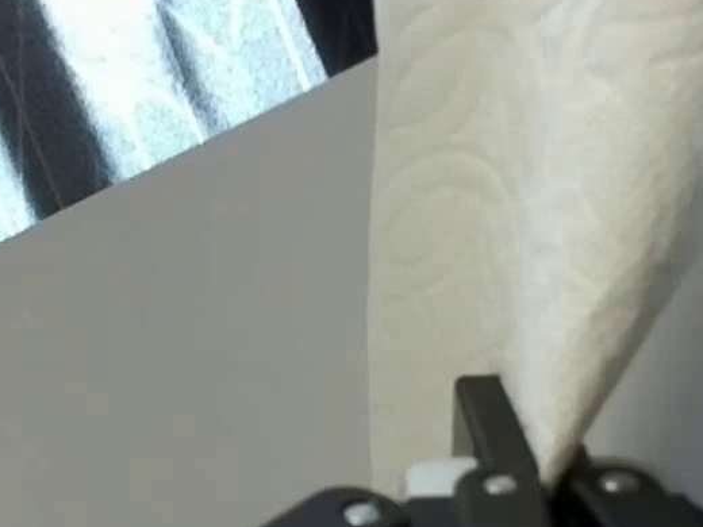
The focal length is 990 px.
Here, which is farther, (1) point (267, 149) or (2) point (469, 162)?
(1) point (267, 149)

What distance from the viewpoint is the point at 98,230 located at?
0.308 m

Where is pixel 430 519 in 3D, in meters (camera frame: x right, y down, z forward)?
(0.010, 0.033, 0.127)

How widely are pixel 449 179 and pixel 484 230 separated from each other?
0.010 metres

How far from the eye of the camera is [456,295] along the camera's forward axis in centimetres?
16.7

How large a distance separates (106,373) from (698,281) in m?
0.183

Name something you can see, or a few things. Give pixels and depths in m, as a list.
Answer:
- white paper towel (460,156): 0.162 m

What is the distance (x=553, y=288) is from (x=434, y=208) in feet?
0.100

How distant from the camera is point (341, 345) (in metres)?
0.279

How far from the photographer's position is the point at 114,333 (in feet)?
1.025

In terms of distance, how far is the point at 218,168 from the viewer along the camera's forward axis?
11.22 inches

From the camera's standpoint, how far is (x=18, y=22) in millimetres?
1610

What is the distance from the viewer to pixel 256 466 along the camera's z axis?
29.9cm

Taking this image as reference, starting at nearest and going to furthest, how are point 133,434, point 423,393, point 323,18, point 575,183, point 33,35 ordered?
point 575,183, point 423,393, point 133,434, point 323,18, point 33,35

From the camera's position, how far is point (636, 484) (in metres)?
0.127

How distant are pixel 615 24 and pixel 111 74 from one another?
4.881ft

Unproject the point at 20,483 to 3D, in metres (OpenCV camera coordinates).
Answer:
(-0.117, 0.078, 0.343)

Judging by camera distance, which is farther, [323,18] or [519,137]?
[323,18]
